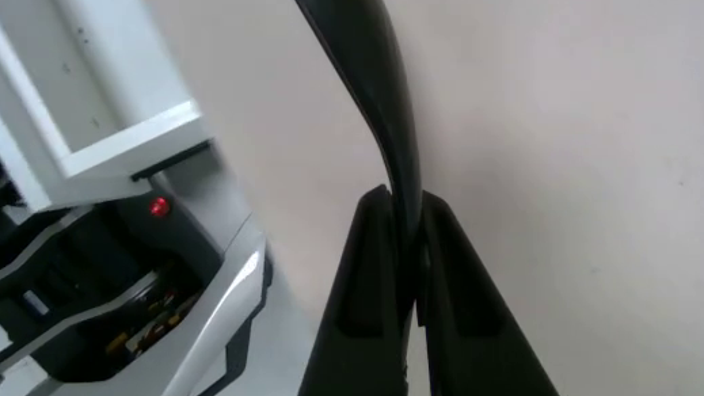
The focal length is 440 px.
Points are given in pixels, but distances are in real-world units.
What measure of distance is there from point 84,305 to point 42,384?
0.14 metres

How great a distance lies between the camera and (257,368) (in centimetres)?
86.0

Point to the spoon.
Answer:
(353, 53)

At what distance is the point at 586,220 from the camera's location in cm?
12.7

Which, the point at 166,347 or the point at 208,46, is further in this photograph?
the point at 166,347

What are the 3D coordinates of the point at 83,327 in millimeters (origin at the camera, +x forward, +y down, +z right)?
(706, 204, -421)

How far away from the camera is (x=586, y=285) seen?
0.13 meters

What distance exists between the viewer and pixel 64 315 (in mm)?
662

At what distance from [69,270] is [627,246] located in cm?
76.8

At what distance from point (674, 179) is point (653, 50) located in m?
0.04

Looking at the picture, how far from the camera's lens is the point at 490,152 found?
0.410 ft

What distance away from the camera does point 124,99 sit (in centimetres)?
53.5

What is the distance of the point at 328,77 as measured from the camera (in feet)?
0.44

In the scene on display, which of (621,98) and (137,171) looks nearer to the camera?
(621,98)

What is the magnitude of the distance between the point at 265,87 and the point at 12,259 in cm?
73.0

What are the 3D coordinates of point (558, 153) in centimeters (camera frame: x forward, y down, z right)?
(12.3, -1.2, 5.8)

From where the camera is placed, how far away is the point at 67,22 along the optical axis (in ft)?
1.72
